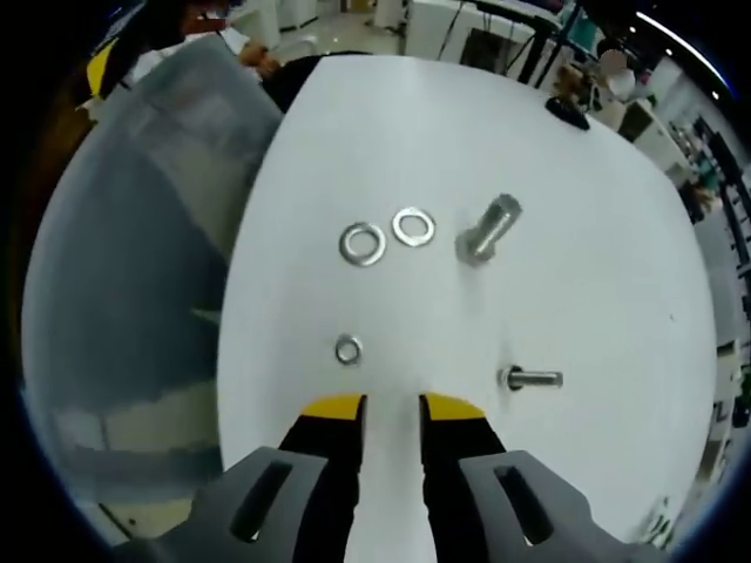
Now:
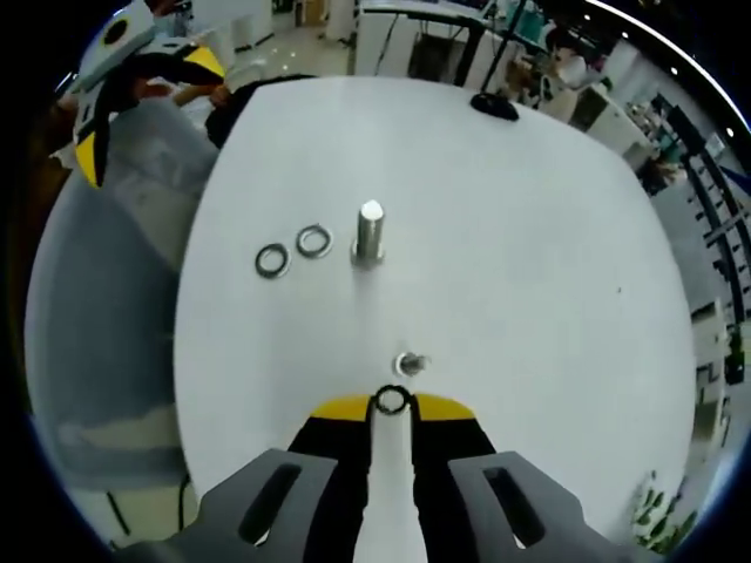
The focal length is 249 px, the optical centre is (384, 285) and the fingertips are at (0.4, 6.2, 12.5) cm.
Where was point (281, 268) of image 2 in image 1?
[371, 253]
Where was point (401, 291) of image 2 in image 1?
[494, 293]
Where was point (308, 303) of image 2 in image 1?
[405, 298]
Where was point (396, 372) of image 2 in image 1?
[500, 384]
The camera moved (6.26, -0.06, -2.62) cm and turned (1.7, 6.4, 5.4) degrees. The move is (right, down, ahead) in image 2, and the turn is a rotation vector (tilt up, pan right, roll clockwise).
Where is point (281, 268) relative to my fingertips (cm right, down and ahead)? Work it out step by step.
Same point in image 1: (371, 253)
Lens distortion: too large to triangulate
Depth by eye ≈ 21.2 cm
Right of the camera ≈ -9.4 cm
Down from the camera ≈ -1.6 cm
From the fingertips = (right, down, depth) - fingertips = (-9.4, -1.6, 21.2) - (0.4, 6.2, 12.5) = (-9.8, -7.8, 8.7) cm
Between the fingers? no
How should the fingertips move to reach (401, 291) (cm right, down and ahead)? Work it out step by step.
Same point in image 1: (494, 293)
Lens distortion: too large to triangulate
Depth by eye ≈ 21.9 cm
Right of the camera = (x - centre x) · depth / focal length = (401 - 384) · 21.9 / 249 = 1.5 cm
Down from the camera = (y - centre y) · depth / focal length = (291 - 285) · 21.9 / 249 = 0.5 cm
From the fingertips = (right, down, depth) - fingertips = (1.5, 0.5, 21.9) - (0.4, 6.2, 12.5) = (1.1, -5.7, 9.4) cm
Between the fingers? no
